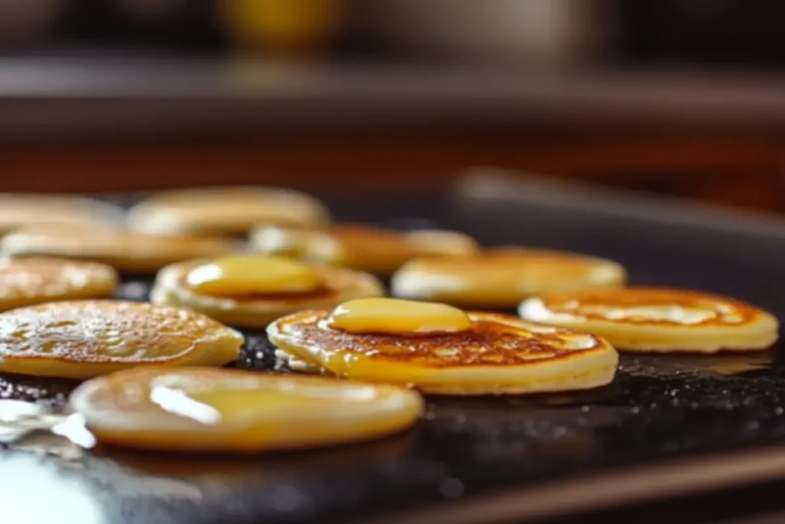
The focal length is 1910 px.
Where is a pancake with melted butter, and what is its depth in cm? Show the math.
Location: (239, 412)
Opposite edges: (73, 405), (422, 412)
Apparent size = √((422 − 73)² + (412 − 405)²) = 349 px
Actual size ≈ 9.0 cm
Distance from the camera = focal length × actual size ÷ apparent size = 1910 × 9.0 ÷ 349 = 49.3 cm
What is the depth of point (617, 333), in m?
0.611
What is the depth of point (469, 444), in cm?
49.6
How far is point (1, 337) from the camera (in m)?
0.578
